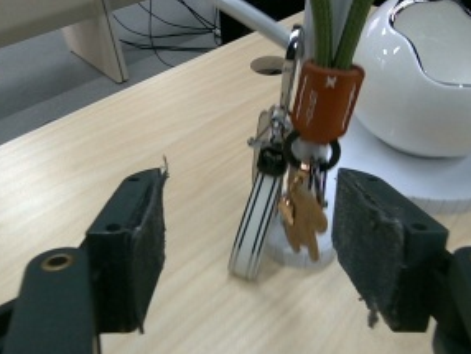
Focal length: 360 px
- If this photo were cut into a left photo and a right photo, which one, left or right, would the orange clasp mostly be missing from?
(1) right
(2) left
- 2
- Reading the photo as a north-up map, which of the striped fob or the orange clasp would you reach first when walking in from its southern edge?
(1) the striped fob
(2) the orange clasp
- 1
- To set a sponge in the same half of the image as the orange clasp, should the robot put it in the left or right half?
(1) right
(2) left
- 1
